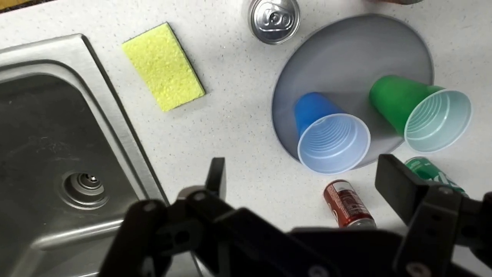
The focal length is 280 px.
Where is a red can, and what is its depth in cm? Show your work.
Pixel: (348, 204)
Edge pixels: (335, 217), (361, 200)
Size in the image = √((361 − 335)² + (217 − 200)²) = 31 px
Real size ≈ 5.6 cm
Distance from the camera = focal length × real size ÷ size in the image = 280 × 5.6 ÷ 31 = 50.6 cm
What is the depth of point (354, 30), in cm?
40.8
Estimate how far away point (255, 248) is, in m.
0.081
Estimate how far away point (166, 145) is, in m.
0.473
